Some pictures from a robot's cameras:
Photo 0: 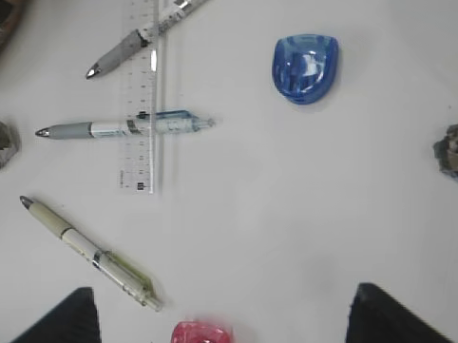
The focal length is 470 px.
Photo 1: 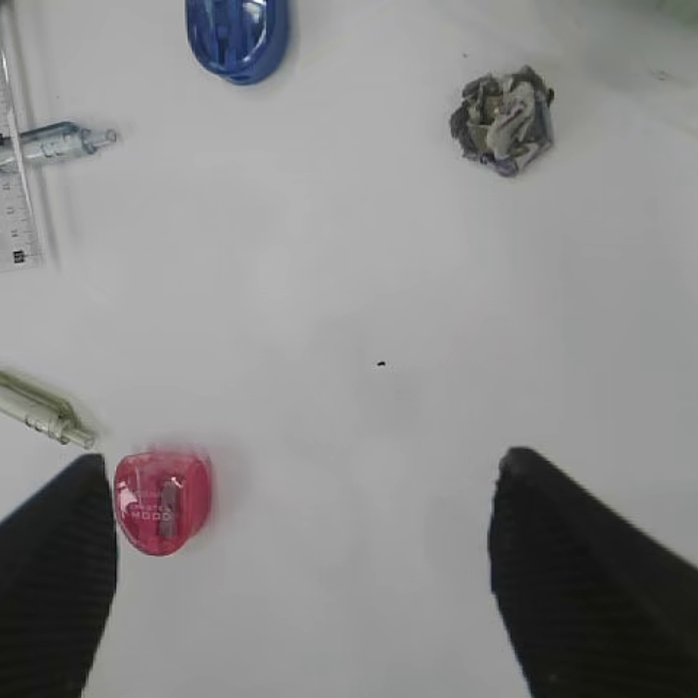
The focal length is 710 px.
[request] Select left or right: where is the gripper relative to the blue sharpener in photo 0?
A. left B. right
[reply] A
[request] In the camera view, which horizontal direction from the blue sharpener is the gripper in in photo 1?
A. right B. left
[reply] A
